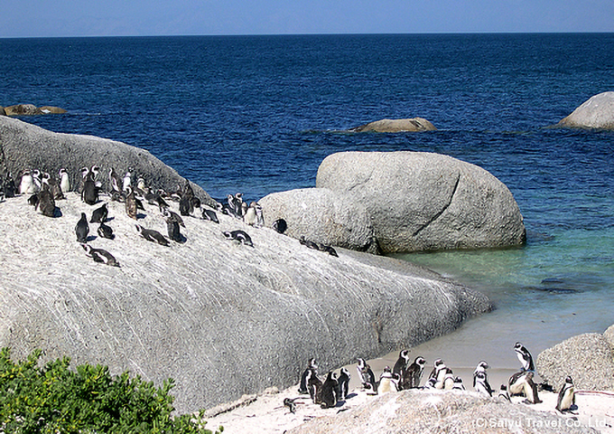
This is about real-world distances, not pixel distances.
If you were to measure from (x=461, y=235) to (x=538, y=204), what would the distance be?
8.78m

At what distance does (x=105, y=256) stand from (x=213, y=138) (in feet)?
151

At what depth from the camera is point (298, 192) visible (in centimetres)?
3039

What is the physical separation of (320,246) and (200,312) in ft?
21.3

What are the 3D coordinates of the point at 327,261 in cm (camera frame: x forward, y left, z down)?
(2177, -30, 66)

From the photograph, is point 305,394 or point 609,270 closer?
point 305,394

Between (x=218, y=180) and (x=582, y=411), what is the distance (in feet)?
101

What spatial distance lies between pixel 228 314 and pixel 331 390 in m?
2.42

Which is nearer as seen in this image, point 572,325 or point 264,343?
point 264,343

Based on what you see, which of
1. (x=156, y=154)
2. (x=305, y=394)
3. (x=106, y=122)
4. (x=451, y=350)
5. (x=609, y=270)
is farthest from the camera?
(x=106, y=122)

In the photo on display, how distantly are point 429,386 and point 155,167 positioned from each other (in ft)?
45.5

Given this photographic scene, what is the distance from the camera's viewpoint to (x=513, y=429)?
1025 cm

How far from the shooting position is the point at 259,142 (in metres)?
61.1

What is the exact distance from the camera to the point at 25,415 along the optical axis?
10.2 metres

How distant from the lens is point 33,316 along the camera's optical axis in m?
15.4

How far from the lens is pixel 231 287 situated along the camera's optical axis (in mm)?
18594

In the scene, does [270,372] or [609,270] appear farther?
[609,270]

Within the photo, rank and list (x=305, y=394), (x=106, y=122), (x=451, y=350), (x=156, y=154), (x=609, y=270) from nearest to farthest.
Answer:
(x=305, y=394) → (x=451, y=350) → (x=609, y=270) → (x=156, y=154) → (x=106, y=122)

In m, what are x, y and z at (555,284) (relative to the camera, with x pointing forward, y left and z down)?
(27.17, -4.58, 1.24)

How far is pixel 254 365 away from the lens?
683 inches

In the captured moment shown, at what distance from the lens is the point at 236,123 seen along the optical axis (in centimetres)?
7469

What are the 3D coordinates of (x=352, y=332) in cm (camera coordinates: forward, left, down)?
(1994, -62, 155)

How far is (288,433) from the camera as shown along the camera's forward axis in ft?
40.4
